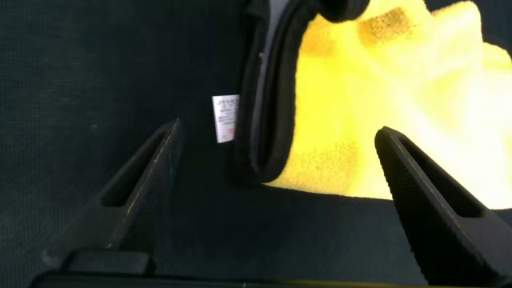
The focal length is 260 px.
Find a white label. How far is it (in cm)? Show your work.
Pixel: (225, 102)
Edge pixels: (226, 95), (226, 141)
Apparent span = 141 - 95 = 46 px
Actual span ≈ 2.5 cm
Distance from the camera = focal length · actual span / apparent span = 260 · 2.5 / 46 = 14.1 cm
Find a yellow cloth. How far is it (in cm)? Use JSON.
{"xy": [401, 70], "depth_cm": 18.3}
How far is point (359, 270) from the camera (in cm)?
18.5
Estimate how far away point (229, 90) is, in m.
0.142
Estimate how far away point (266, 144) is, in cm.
14.2
